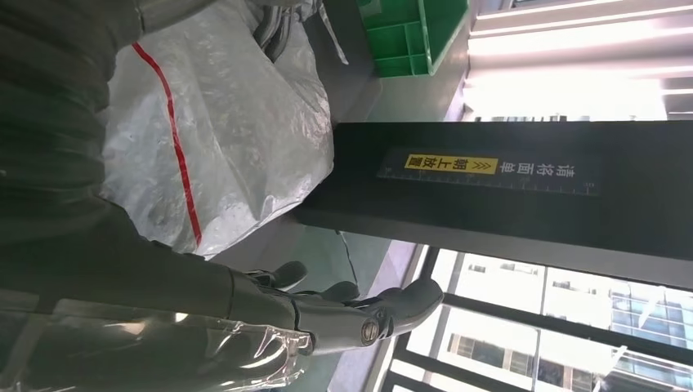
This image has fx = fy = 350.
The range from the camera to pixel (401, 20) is 16.5 inches.
